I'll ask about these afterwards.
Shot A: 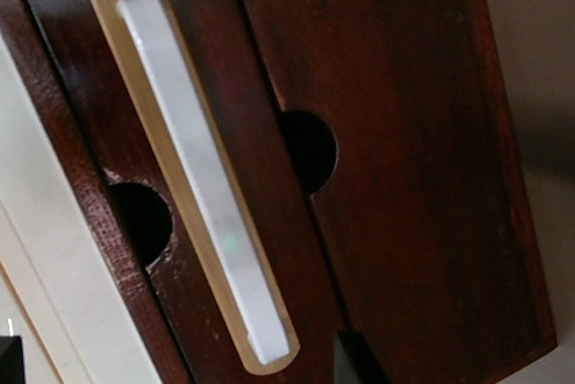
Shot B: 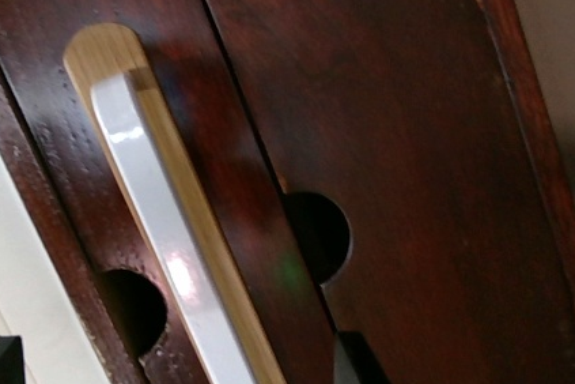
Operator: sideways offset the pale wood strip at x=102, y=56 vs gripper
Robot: 0.030 meters to the left
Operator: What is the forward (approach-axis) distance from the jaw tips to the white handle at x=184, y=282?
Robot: 0.021 meters
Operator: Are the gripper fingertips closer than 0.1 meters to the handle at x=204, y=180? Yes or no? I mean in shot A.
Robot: yes
